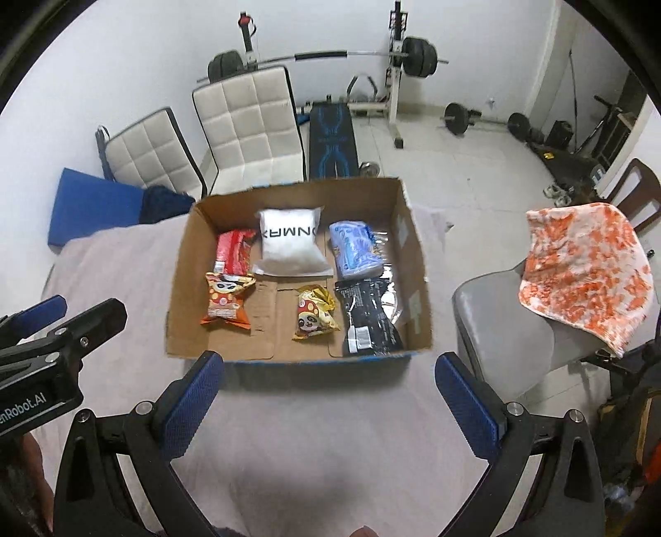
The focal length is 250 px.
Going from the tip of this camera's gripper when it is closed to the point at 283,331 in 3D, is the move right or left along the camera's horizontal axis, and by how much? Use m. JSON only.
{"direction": "left", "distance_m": 0.070}

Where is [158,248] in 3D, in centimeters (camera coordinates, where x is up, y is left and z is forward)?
(6.9, 38.0, 47.8)

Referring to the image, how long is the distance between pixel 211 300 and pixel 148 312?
0.197 metres

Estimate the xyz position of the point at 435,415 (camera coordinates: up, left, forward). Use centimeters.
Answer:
(-20.0, -15.9, 31.4)

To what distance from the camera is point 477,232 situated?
4.207 feet

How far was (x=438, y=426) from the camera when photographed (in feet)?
1.003

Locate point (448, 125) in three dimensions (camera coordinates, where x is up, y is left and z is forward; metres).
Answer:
(1.307, -1.022, 1.699)

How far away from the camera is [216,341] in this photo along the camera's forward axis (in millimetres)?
382

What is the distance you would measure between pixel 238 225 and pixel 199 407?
40.2cm

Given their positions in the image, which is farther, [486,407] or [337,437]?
[337,437]

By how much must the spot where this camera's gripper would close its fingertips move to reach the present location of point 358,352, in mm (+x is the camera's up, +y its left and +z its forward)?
(-65, -41, 211)

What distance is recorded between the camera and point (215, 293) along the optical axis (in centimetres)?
36.1

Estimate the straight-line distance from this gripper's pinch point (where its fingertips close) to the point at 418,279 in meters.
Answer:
0.222

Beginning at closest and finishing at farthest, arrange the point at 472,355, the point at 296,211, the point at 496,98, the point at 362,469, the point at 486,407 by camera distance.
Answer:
the point at 486,407, the point at 362,469, the point at 296,211, the point at 472,355, the point at 496,98

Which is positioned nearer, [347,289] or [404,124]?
[347,289]

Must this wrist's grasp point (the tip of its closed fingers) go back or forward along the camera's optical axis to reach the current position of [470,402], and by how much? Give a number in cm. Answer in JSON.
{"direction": "back", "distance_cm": 5.4}

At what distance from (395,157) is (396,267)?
1472 millimetres

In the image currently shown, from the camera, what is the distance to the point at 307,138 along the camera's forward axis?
1.623m

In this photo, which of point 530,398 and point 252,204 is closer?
point 252,204

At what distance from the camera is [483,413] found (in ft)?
0.216

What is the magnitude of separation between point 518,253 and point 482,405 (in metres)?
1.593

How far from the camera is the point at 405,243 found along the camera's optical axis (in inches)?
14.35

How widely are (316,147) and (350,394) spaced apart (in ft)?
4.798

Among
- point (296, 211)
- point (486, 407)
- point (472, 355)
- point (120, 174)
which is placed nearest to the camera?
point (486, 407)

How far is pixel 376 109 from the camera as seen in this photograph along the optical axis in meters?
1.721

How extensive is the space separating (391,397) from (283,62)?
80.58 inches

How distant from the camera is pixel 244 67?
1221mm
